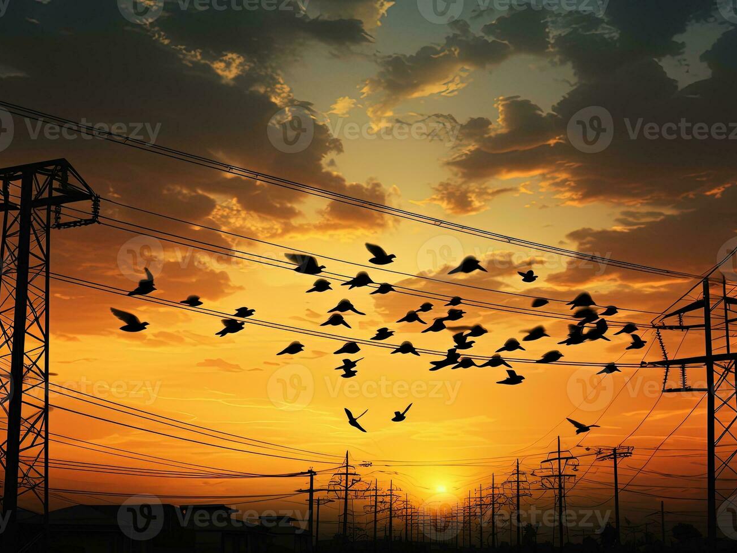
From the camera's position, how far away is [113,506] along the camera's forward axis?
5587 cm

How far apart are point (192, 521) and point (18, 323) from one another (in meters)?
42.1

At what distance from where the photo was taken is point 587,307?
28.4 metres

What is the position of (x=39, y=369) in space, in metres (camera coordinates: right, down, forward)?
(-11.35, 3.23, 27.04)

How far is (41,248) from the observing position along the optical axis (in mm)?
27689

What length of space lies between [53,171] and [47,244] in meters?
2.77

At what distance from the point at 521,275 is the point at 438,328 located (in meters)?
4.73

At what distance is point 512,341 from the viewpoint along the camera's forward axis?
28009 millimetres

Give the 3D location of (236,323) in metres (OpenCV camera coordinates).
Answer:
(-4.40, 1.58, 25.81)

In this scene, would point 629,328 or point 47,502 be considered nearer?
point 47,502

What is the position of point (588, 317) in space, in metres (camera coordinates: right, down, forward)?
(8.16, 1.52, 27.91)

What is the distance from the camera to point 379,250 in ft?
77.6

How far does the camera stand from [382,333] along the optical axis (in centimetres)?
2545

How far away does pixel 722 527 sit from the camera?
43386mm

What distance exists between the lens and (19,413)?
24.1 meters

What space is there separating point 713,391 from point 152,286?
25.0 meters

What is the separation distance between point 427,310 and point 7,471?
14.4 metres

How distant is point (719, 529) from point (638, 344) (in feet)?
51.9

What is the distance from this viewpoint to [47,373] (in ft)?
87.8
